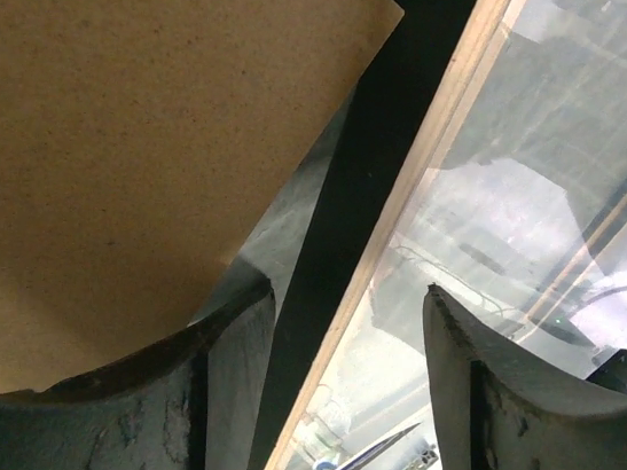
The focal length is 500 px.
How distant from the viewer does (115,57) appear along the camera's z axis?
74 millimetres

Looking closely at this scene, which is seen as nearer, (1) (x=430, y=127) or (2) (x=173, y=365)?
(2) (x=173, y=365)

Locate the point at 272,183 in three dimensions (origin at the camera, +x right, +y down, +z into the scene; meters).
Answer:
(-0.009, -0.012, 0.113)

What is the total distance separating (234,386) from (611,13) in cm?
17.0

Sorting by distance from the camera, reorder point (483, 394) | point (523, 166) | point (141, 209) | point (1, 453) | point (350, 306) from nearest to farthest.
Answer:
point (1, 453) < point (483, 394) < point (141, 209) < point (350, 306) < point (523, 166)

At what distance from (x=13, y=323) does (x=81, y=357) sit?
0.023 m

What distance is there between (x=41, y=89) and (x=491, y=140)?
0.142 metres

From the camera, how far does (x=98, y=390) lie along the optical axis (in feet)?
0.241

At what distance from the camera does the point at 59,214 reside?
0.088 metres

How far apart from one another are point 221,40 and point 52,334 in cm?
7.0

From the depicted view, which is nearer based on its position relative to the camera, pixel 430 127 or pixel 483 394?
pixel 483 394

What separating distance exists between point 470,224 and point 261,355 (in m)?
0.127

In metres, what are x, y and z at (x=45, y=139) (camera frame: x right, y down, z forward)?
(-0.039, -0.014, 0.077)

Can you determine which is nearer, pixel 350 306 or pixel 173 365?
pixel 173 365

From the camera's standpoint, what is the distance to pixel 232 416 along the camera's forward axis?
9.7 centimetres

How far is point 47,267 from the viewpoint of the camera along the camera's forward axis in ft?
0.309

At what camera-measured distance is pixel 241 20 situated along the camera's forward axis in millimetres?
81

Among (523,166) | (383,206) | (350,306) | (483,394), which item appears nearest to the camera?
(483,394)

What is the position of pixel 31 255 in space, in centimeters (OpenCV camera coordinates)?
(-4.8, 0.3, 9.0)

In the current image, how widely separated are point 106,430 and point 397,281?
0.169m

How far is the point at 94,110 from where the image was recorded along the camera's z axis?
0.078 metres

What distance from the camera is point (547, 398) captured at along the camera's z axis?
64mm

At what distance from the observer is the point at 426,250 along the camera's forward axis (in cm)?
20.8
